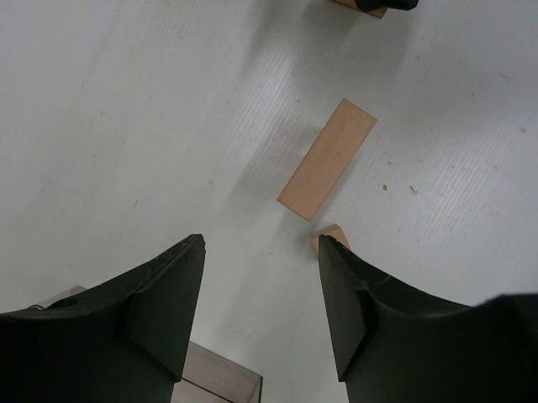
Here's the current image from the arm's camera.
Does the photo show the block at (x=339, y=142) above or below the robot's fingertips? Above.
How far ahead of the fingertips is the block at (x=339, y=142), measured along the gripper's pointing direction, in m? About 0.103 meters.
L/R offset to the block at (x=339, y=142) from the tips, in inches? 2.2 inches to the right.
